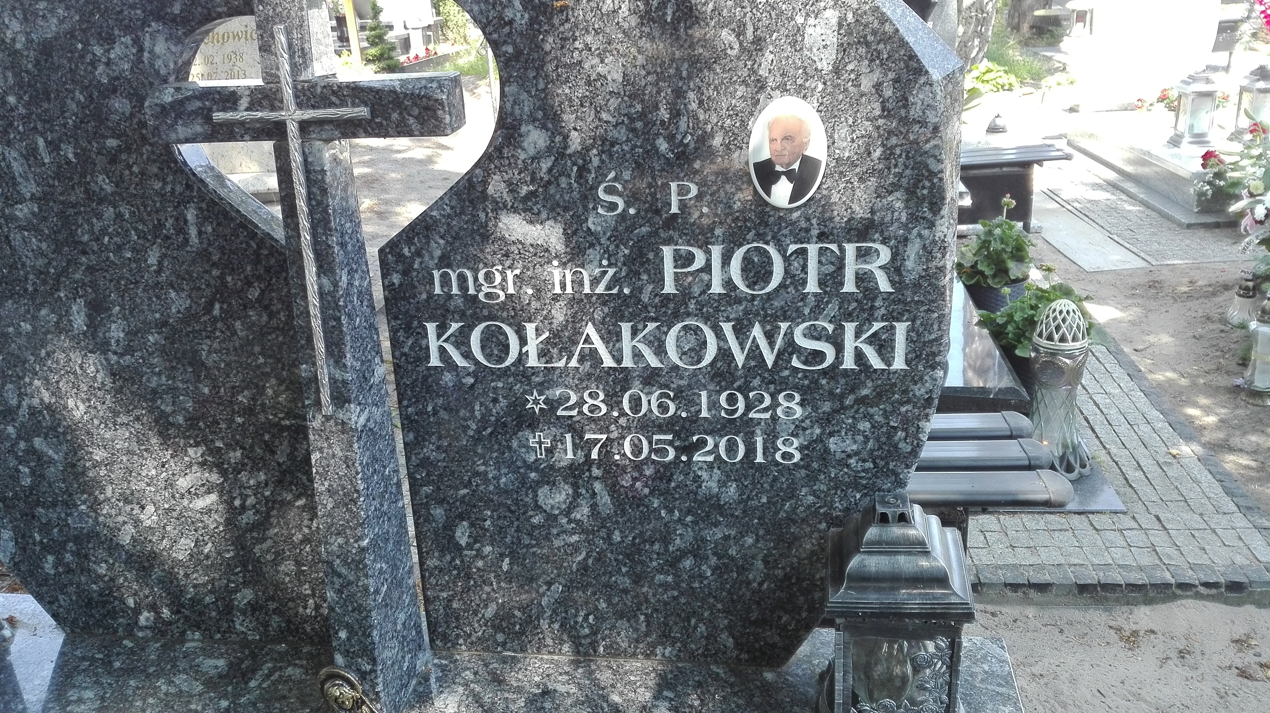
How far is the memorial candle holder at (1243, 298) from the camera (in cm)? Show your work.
Opposite edges: (1252, 271), (1234, 326)
Actual size ≈ 20.0 cm
Size in pixels = √((1252 - 1234)² + (326 - 271)²) = 58 px
Focal length ≈ 910 px
Depth = focal length · actual size / size in pixels = 910 · 20.0 / 58 = 313.8 cm
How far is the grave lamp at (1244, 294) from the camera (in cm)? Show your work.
Opposite edges: (1252, 270), (1234, 326)
Actual size ≈ 20.2 cm
Size in pixels = √((1252 - 1234)² + (326 - 270)²) = 59 px
Depth = focal length · actual size / size in pixels = 910 · 20.2 / 59 = 311.6 cm
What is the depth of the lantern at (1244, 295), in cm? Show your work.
Opposite edges: (1252, 271), (1234, 326)
Actual size ≈ 20.0 cm
Size in pixels = √((1252 - 1234)² + (326 - 271)²) = 58 px
Depth = focal length · actual size / size in pixels = 910 · 20.0 / 58 = 313.8 cm
